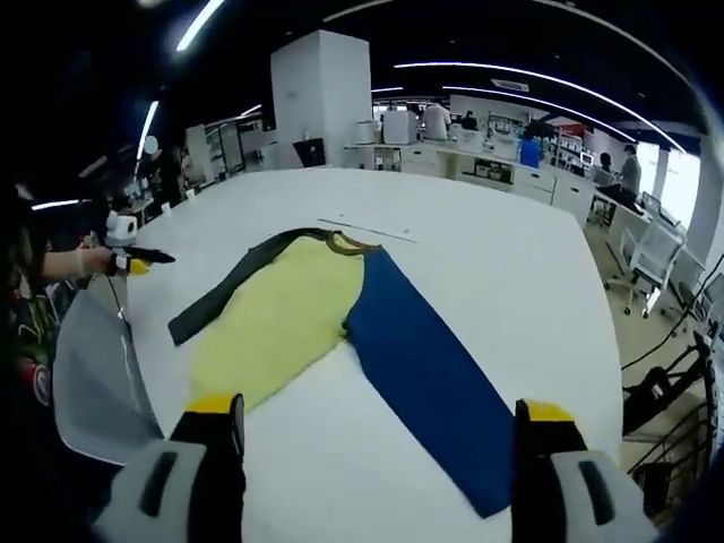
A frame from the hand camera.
Prompt: Locate a dark sleeve with one point. It may not be in the frame, in which case answer "NOT_FOUND".
Response: column 226, row 296

Prompt: Say how far the blue sleeve at column 430, row 362 is from the spot at column 220, row 311. No need to be exact. It may not be in the frame, in which case answer "NOT_FOUND".
Response: My estimate is 35 cm.

Prompt: Give the depth of the spot at column 513, row 368 relative to the camera. No need to be exact.
Response: About 25 cm from the camera.

